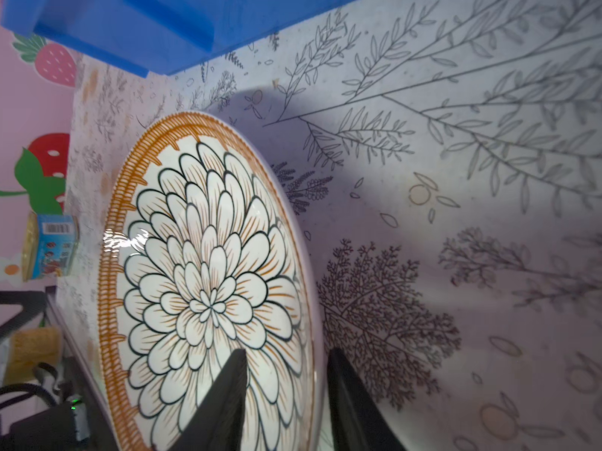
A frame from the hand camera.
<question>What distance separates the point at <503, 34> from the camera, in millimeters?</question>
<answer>85 mm.</answer>
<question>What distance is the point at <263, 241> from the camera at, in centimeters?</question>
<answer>13.2 cm or so.</answer>
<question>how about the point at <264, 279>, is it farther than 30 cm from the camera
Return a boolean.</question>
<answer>false</answer>
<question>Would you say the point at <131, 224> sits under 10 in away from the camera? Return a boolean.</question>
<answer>true</answer>
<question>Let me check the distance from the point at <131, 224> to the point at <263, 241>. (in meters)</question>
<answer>Straight line: 0.122 m.</answer>
